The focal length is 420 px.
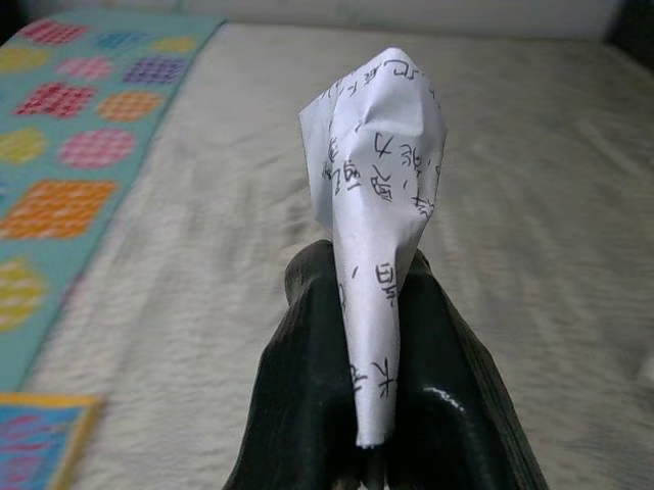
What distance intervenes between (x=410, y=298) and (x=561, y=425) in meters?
0.480

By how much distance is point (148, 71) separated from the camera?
3.220 feet

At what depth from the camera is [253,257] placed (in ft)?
1.933

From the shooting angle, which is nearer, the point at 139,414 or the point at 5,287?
the point at 139,414

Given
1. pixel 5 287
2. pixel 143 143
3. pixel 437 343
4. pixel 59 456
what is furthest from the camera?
pixel 143 143

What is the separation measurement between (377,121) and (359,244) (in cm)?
2.3

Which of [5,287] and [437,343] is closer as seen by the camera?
[437,343]

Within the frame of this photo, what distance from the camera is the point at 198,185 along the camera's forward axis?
0.700 m

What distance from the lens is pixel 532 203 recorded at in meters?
0.718

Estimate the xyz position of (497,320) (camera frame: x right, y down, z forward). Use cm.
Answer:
(21.9, 9.9, 53.5)

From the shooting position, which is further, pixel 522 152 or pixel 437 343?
pixel 522 152

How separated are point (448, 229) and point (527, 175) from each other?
0.817 feet

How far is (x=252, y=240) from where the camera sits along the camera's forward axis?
0.614m

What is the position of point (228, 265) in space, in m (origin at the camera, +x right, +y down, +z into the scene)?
(-0.139, 0.032, 0.576)

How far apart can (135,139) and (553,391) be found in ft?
2.601

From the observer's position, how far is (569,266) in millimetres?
612

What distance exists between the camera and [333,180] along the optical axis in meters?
0.069

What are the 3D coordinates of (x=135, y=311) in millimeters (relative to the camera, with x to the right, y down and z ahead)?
(-242, 86, 517)

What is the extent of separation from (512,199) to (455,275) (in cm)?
23.2

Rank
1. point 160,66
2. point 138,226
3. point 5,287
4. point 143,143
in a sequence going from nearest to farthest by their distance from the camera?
point 5,287 → point 138,226 → point 143,143 → point 160,66

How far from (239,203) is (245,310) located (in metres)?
0.215

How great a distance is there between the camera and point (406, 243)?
64 mm

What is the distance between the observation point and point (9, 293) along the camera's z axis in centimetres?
52.6
